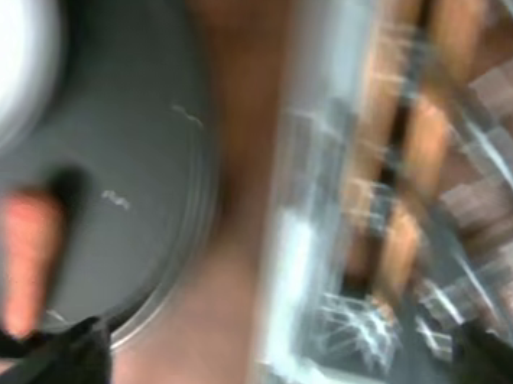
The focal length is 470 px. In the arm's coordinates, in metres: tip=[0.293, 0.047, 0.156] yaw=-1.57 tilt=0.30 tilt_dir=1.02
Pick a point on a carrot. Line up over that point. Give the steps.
Carrot: at (32, 211)
Going straight down, the gripper lands at: (325, 226)
Error right in the picture ≈ -0.189 m
Error up in the picture ≈ -0.041 m, ignoring height (the point only appears above the landing spot because of the viewpoint)
Picture right, in the arm's axes = (cos(yaw), sin(yaw)) = (cos(-1.57), sin(-1.57)) = (0.001, -1.000)
Picture up, in the arm's axes = (-sin(yaw), cos(yaw)) = (1.000, 0.001)
Move = error right × picture right + error up × picture up = -0.189 × (0.001, -1.000) + (-0.041) × (1.000, 0.001) = (-0.041, 0.189) m
Goal = tip + move = (0.293, 0.047) + (-0.041, 0.189) = (0.252, 0.236) m
Distance to move = √((-0.041)² + 0.189²) = 0.193 m
Lined up already (within 0.02 m)? 0.193 ≥ 0.02, so no
